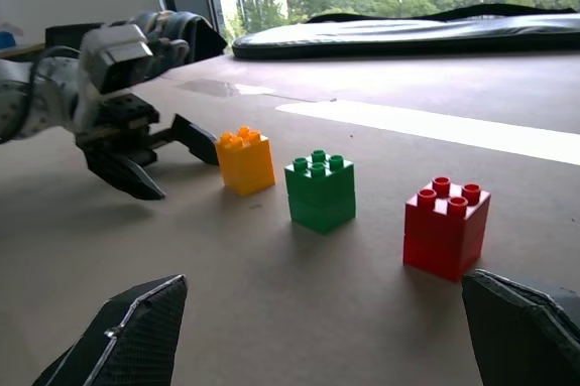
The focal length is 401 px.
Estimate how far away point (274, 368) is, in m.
0.172
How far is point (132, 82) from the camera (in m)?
0.325
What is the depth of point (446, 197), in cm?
20.1
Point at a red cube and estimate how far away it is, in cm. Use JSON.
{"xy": [446, 226], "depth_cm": 19.1}
